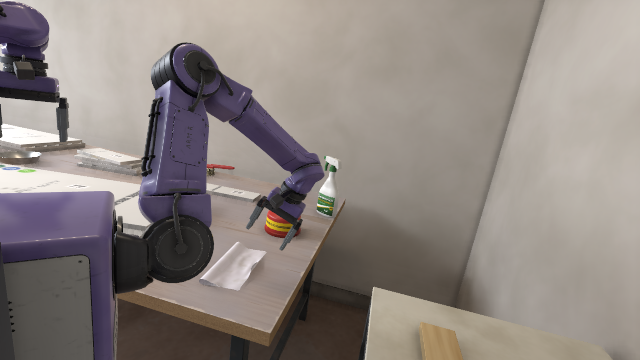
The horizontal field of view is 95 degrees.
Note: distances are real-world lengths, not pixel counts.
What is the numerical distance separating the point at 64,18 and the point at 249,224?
2.32 metres

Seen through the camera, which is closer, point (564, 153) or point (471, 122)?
point (564, 153)

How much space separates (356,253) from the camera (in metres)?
1.88

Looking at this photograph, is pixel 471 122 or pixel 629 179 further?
pixel 471 122

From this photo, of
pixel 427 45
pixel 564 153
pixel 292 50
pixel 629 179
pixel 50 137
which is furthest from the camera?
pixel 50 137

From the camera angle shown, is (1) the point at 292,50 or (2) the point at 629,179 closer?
(2) the point at 629,179

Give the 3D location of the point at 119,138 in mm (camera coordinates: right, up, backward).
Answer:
(-1427, 295, -2114)

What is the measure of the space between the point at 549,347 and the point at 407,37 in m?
1.44

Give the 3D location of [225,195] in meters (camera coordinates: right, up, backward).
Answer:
(-0.449, -0.074, -1.412)

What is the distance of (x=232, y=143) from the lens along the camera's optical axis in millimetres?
1919

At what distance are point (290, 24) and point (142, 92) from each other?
111.0 cm

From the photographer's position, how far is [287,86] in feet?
5.78

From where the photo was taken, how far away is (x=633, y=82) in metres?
0.77

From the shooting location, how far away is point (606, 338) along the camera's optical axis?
70.2 cm

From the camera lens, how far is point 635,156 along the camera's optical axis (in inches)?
28.44

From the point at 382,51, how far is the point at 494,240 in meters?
1.12

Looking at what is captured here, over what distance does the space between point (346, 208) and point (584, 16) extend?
1332 mm

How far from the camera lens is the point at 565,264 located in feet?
2.94

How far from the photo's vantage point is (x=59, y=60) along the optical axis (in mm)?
2096

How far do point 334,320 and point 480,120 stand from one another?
140.6 cm

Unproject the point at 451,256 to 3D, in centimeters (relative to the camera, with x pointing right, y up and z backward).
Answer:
(77.2, -44.9, -174.3)

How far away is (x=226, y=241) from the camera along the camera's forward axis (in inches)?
39.32

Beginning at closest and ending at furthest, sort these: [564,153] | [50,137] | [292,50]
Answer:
[564,153], [292,50], [50,137]
